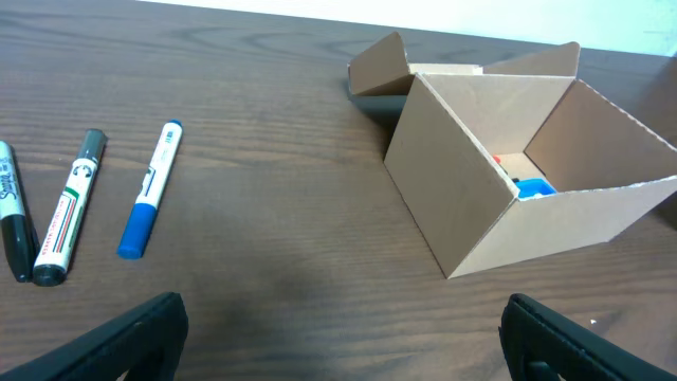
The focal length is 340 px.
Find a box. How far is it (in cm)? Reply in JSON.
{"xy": [513, 110], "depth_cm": 35.3}
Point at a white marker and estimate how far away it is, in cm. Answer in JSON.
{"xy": [144, 211], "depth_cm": 24.2}
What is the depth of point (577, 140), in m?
0.342
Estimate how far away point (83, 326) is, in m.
0.197
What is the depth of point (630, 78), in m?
0.662
